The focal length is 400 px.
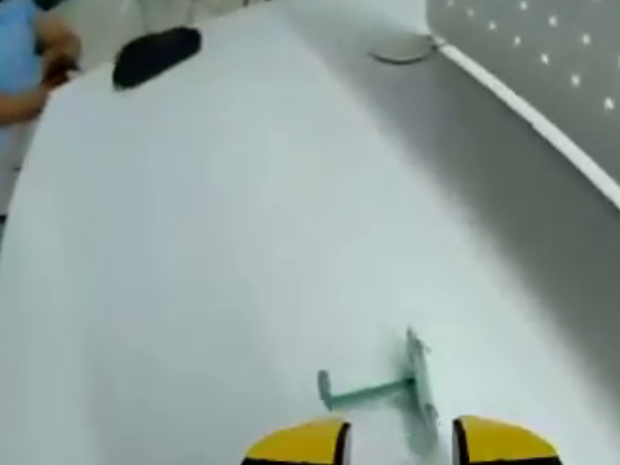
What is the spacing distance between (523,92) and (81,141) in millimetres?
355

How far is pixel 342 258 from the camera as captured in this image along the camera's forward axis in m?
0.19

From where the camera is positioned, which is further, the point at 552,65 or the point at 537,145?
the point at 537,145

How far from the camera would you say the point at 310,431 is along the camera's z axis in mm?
96

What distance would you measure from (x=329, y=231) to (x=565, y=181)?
0.14m

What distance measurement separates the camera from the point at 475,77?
0.27m

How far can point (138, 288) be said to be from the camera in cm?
20.1

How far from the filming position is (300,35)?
0.36m

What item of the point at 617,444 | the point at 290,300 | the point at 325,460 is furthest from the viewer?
the point at 290,300

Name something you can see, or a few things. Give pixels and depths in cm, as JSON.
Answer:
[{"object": "table", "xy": [203, 256], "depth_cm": 20.6}, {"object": "hook", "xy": [390, 389], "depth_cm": 14.4}]

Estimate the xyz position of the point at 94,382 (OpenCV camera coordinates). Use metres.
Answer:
(-0.111, 0.071, 0.171)

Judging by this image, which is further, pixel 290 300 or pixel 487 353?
pixel 290 300

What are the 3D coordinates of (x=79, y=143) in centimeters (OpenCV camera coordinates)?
(-21.1, -7.6, 31.4)

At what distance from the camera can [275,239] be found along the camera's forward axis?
203 mm

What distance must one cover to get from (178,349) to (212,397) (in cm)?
3.0

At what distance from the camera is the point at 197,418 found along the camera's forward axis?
0.15 m

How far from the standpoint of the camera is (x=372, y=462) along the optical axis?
130 mm

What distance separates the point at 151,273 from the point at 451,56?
26.8 cm
